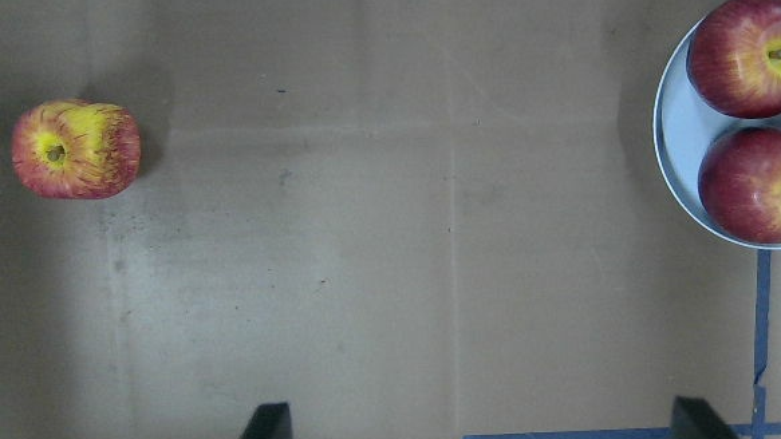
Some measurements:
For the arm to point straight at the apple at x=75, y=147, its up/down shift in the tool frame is 6 centimeters up.
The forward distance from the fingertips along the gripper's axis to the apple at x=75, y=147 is 22 centimeters.
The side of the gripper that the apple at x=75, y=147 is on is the left.
